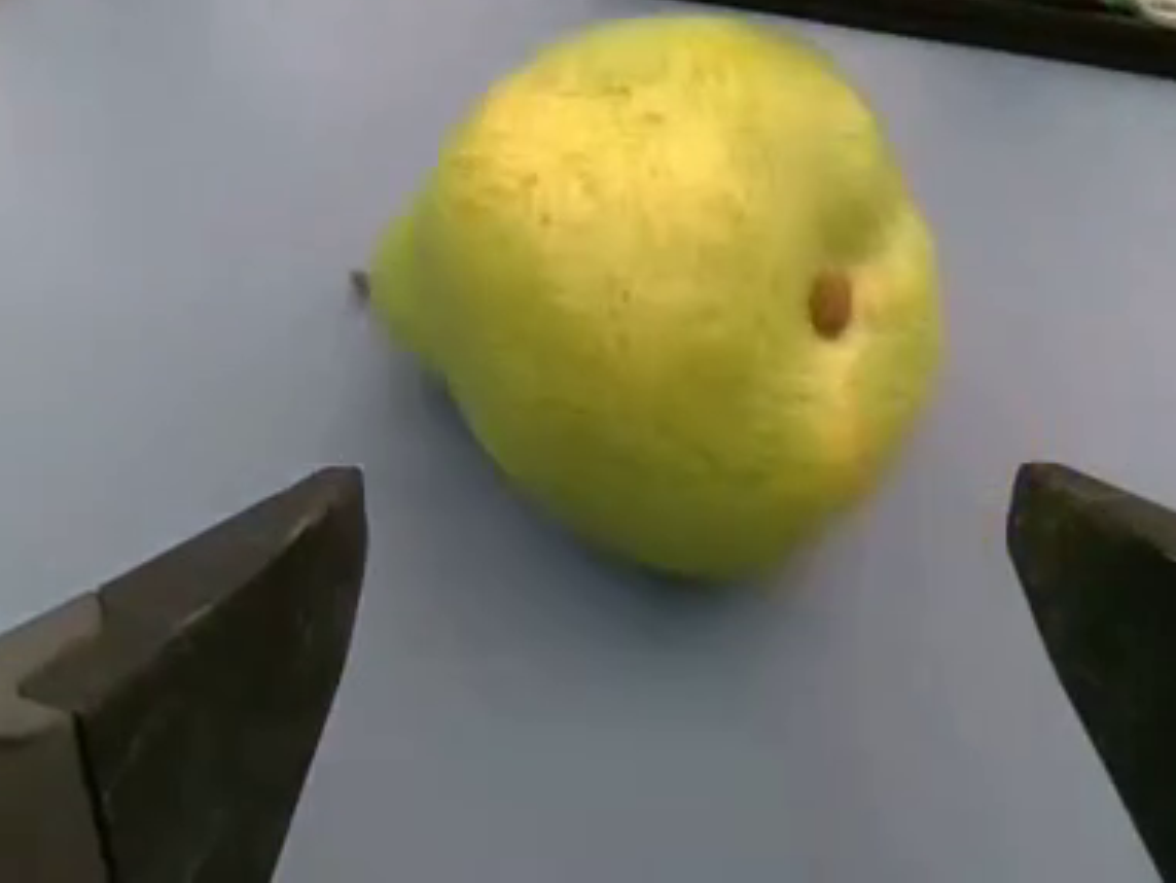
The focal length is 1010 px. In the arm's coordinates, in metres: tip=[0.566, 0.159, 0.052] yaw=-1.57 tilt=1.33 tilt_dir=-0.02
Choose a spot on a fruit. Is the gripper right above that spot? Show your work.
Fruit: at (652, 276)
Where the gripper would land: (644, 733)
Error right in the image ≈ -0.004 m
Error up in the image ≈ 0.031 m
Image right, in the arm's axes = (cos(yaw), sin(yaw)) = (cos(-1.57), sin(-1.57)) = (0.001, -1.000)
Image up, in the arm's axes = (-sin(yaw), cos(yaw)) = (1.000, 0.001)
Move = error right · image right + error up · image up = -0.004 · (0.001, -1.000) + 0.031 · (1.000, 0.001) = (0.031, 0.004) m
Goal = tip + move = (0.566, 0.159) + (0.031, 0.004) = (0.597, 0.163) m
Length of the move = √(0.031² + 0.004²) = 0.031 m
Lined up (within 0.02 m)? 0.031 ≥ 0.02, so no
